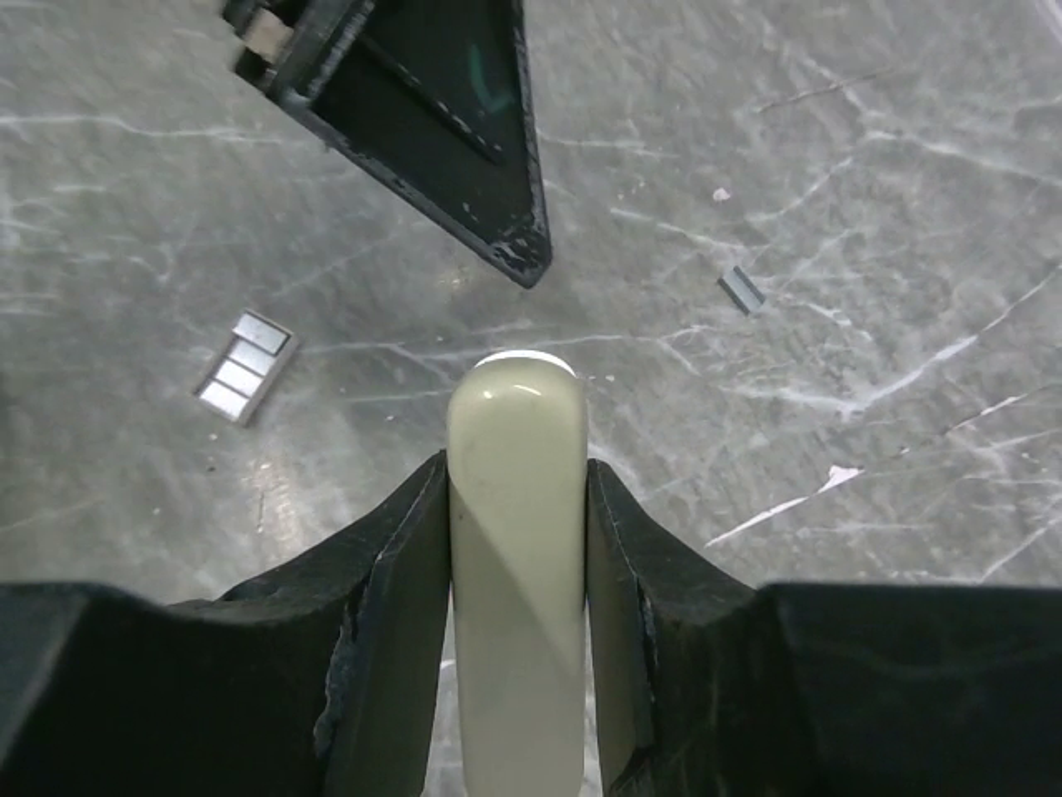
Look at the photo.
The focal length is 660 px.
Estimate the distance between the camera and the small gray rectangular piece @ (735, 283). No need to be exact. Looks like 38 centimeters.
